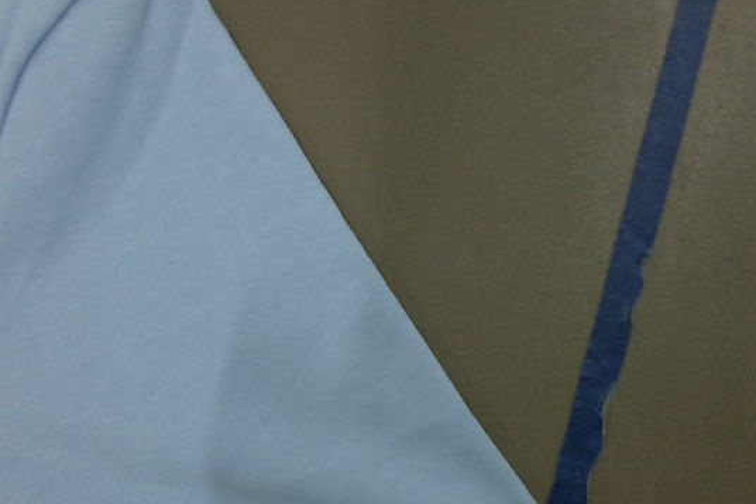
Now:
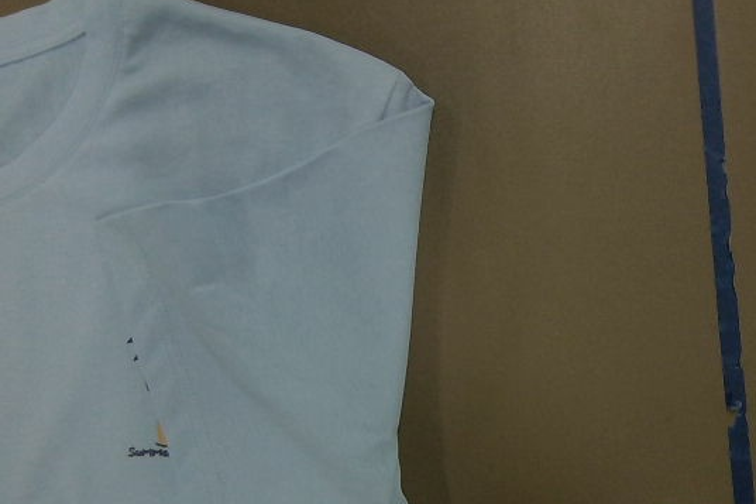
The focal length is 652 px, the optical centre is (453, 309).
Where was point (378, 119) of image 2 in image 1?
[126, 1]
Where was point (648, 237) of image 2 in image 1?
[470, 340]
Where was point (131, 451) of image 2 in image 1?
out of view
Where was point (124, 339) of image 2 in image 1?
out of view
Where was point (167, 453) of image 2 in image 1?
out of view
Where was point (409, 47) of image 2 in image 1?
out of view
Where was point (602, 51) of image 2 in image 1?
[510, 14]
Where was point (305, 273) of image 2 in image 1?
out of view
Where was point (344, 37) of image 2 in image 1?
out of view
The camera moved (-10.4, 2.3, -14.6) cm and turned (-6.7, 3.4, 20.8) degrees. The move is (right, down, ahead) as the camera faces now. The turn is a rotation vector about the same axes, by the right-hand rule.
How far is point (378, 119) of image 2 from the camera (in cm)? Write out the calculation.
In image 1: (126, 1)
Lens distortion: small
With the camera's turn undone = (126, 1) rotated by (6.7, -3.4, -20.8) degrees = (-55, 50)
Parallax in x = -55 - 378 = -433 px
Pixels from centre = -55 - 453 = -508 px
Depth = (focal length * move right - pixels from centre * move ahead) / parallax = (652 * (-10.4) - (-508) * (-14.6)) / (-433) = (-6780.8 - 7416.8) / (-433) = -14197.6 / (-433) = 32.8 cm
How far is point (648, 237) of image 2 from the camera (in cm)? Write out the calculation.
In image 1: (470, 340)
Lens distortion: small
With the camera's turn undone = (470, 340) rotated by (6.7, -3.4, -20.8) degrees = (428, 264)
Parallax in x = 428 - 648 = -220 px
Pixels from centre = 428 - 453 = -25 px
Depth = (focal length * move right - pixels from centre * move ahead) / parallax = (652 * (-10.4) - (-25) * (-14.6)) / (-220) = (-6780.8 - 365) / (-220) = -7145.8 / (-220) = 32.5 cm
